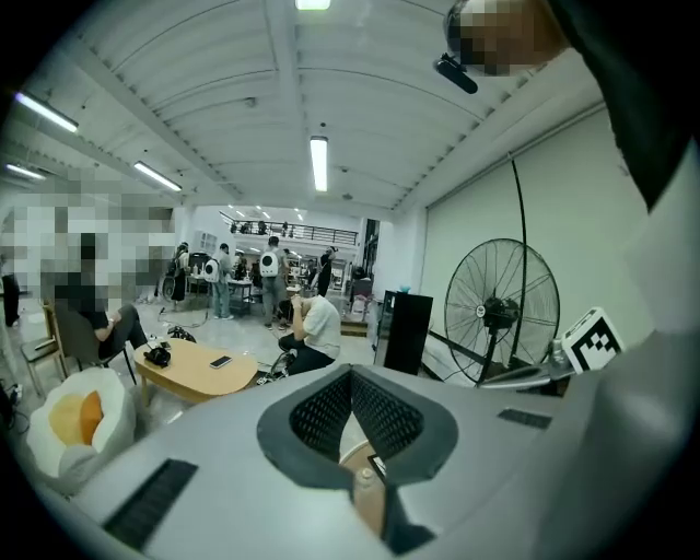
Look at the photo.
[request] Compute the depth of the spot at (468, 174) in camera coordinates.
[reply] roughly 5.3 feet
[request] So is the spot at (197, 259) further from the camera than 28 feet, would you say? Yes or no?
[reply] no
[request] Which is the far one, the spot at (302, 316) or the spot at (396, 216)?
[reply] the spot at (396, 216)
